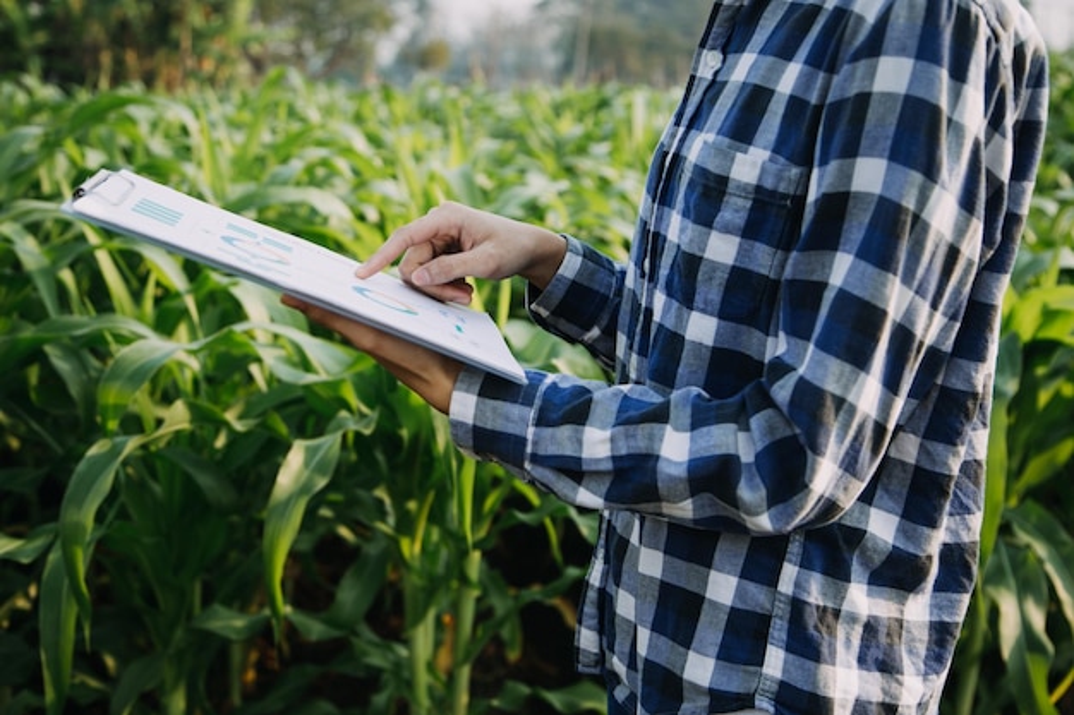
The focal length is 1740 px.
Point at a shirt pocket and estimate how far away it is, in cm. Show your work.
Position in the image: (735, 232)
Edges: (721, 318), (747, 155)
Size in the image = sqrt((747 - 721)^2 + (318 - 155)^2) = 165 px
True size: about 11.1 cm
Distance from the camera = focal length * true size / size in the image = 1740 * 11.1 / 165 = 117.1 cm
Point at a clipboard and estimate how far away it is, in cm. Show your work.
Position in the image: (289, 266)
Edges: (79, 187), (522, 369)
Size in the image = sqrt((522 - 79)^2 + (369 - 187)^2) = 479 px
True size: about 32.1 cm
Distance from the camera = focal length * true size / size in the image = 1740 * 32.1 / 479 = 116.6 cm
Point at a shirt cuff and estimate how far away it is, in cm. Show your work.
Position in the image: (494, 417)
Edges: (486, 372), (506, 468)
Size in the image = sqrt((506 - 486)^2 + (468 - 372)^2) = 98 px
True size: about 6.7 cm
Distance from the camera = focal length * true size / size in the image = 1740 * 6.7 / 98 = 119.0 cm
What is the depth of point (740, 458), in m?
1.109
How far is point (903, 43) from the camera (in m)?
1.065
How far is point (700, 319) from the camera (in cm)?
119.3
